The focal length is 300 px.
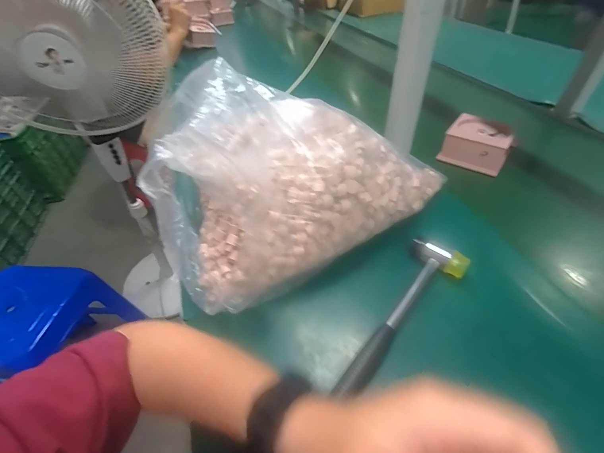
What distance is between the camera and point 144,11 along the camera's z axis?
1.874 ft

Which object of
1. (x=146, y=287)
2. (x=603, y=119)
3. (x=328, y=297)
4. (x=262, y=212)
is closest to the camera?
(x=262, y=212)

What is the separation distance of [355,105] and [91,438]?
7.258 feet

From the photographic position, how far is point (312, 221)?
0.35m

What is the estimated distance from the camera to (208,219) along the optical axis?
1.329 ft

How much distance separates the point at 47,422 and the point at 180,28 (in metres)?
1.31

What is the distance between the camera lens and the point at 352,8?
1.53 meters

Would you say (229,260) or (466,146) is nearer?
(229,260)

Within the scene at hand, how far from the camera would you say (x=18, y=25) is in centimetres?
65.1

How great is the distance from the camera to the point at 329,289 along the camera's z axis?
39.7 centimetres

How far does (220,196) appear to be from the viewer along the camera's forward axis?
39.6cm

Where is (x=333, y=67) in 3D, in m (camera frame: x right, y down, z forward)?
(0.205, -1.018, 1.922)

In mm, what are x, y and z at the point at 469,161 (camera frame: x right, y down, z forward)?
(312, -121, 559)

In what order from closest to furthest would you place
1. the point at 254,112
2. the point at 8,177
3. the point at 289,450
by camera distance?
the point at 289,450 < the point at 254,112 < the point at 8,177

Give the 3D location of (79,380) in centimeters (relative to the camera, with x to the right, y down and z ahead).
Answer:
(-15.6, 10.8, 21.0)

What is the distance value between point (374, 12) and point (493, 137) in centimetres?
140.5

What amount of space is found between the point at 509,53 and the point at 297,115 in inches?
31.65

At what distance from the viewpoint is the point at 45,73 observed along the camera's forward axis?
61.5cm

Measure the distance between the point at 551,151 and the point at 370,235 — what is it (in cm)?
64.3

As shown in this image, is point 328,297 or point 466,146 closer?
point 328,297

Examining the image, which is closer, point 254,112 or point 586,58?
point 254,112

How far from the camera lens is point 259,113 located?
0.29 m

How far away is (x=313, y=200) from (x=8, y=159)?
1918 millimetres
